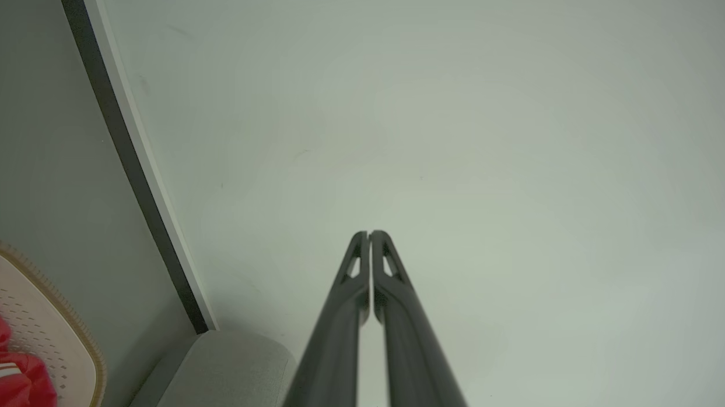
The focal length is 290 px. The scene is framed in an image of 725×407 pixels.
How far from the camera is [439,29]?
1.547ft

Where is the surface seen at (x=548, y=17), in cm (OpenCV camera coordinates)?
(30.1, -30.2, 45.8)

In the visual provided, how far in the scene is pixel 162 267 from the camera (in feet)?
2.275

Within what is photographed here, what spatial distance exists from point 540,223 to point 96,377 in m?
0.835

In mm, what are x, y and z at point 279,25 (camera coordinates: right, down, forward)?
(-136, -290, 471)

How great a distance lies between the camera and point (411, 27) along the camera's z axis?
47.0 cm

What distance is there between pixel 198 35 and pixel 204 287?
0.592m

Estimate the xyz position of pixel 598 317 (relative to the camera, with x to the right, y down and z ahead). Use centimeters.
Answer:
(65.3, 31.6, 74.9)

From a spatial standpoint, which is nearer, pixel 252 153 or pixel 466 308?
pixel 252 153

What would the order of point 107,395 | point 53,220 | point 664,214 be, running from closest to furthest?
point 53,220
point 107,395
point 664,214

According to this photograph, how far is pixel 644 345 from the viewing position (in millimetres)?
783

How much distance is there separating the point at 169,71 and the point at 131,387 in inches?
26.17

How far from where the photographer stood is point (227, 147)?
0.567 meters

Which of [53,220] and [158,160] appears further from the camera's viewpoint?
[158,160]

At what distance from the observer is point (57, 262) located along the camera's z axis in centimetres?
44.4

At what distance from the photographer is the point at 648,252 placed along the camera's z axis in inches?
25.33

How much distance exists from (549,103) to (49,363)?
87.9cm

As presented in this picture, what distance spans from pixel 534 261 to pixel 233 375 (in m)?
0.736

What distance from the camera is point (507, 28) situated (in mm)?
468

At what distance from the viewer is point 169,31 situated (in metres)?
0.474

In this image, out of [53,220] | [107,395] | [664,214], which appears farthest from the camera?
[664,214]

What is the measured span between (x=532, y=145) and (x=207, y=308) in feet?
2.948

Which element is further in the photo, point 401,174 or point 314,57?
point 401,174
